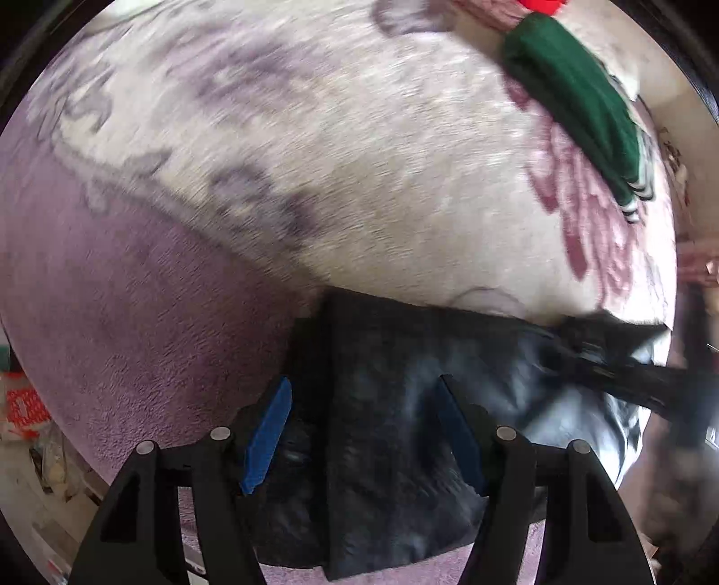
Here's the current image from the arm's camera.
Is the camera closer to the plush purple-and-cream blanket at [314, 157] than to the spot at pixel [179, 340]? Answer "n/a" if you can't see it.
nope

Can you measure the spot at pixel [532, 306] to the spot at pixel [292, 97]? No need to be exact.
32 centimeters

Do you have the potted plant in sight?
nope

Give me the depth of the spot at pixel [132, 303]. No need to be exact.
18 centimeters

